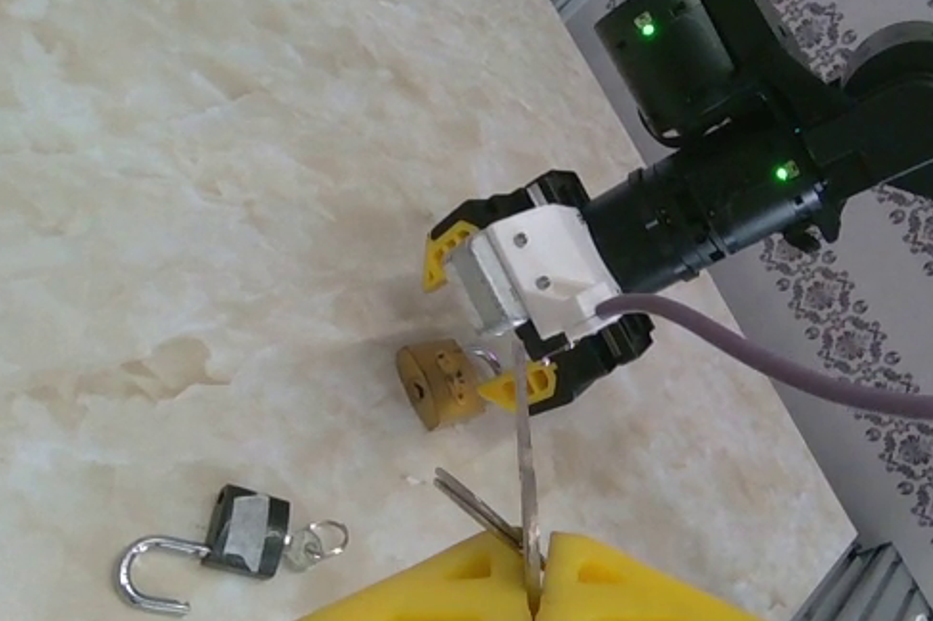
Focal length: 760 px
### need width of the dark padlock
0.030 m.

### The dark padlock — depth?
0.298 m.

